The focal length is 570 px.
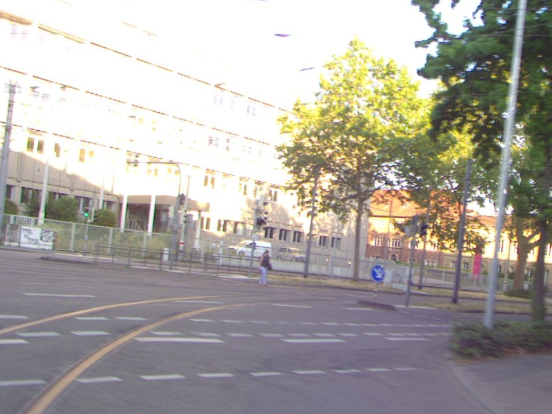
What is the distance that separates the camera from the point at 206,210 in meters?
56.1

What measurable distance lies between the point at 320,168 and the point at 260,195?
129 feet

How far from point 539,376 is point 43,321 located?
27.7 feet

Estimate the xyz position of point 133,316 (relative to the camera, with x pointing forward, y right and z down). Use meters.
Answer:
(11.85, -2.86, 2.14)

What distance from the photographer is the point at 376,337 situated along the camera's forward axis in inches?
511

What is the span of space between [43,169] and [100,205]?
8.29m

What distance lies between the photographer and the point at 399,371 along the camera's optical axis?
9.14 meters

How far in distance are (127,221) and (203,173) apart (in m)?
10.5

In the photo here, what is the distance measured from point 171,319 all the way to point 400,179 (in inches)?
1154

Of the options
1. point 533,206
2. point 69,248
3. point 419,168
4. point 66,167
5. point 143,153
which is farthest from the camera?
point 143,153

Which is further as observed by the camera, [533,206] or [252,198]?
[252,198]

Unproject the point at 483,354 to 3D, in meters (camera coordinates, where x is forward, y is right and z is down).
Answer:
(10.47, 3.98, 2.70)

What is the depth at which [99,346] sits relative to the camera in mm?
8126

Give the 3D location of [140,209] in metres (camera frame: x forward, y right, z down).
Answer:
(59.14, -13.28, 0.39)

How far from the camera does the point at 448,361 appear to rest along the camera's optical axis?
10239mm

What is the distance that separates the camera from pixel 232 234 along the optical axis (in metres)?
69.9

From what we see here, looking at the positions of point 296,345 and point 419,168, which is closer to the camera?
point 296,345

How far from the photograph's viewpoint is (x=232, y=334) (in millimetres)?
10970

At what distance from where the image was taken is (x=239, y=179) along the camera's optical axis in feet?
231

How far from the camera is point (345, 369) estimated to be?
28.4 ft

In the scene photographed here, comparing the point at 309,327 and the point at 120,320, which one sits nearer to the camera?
the point at 120,320

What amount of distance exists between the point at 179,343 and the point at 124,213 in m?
52.3

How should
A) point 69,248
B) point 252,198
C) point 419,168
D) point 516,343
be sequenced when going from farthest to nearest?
point 252,198, point 69,248, point 419,168, point 516,343
